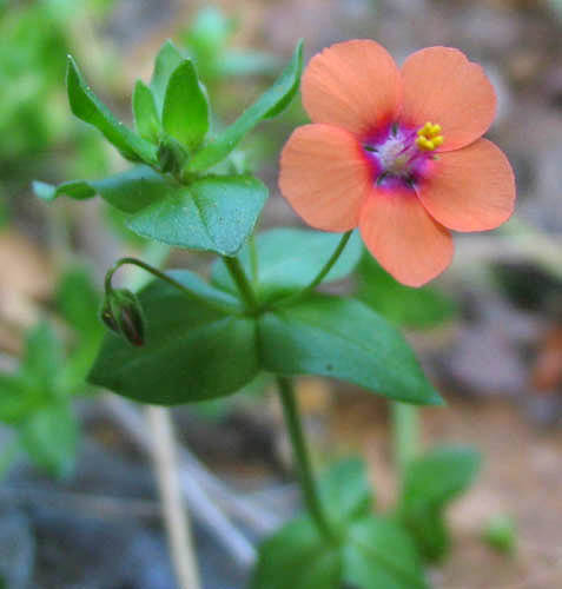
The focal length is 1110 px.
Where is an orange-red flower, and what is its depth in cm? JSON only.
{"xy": [397, 153], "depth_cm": 5.5}
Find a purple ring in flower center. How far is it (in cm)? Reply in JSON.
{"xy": [402, 153], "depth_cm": 5.5}
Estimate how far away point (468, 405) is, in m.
0.095
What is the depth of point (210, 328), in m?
0.061
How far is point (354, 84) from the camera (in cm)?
5.2
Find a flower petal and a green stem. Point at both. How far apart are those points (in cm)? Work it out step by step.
Flower petal: pixel (325, 177), depth ≈ 5.1 cm
Green stem: pixel (303, 458), depth ≈ 6.7 cm
Difference across the image ≈ 1.5 cm
Depth difference = 6.7 − 5.1 = 1.6 cm
Total distance = √(difference across the image² + depth difference²) = √(1.5² + 1.6²) = 2.2 cm
